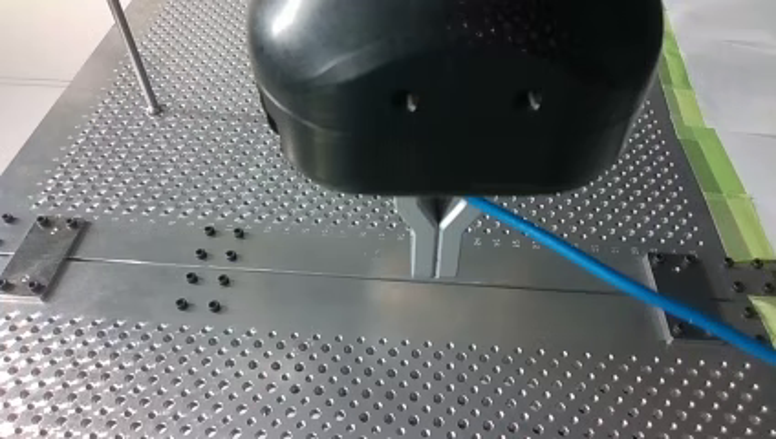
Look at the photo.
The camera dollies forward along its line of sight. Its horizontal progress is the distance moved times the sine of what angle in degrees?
42 degrees

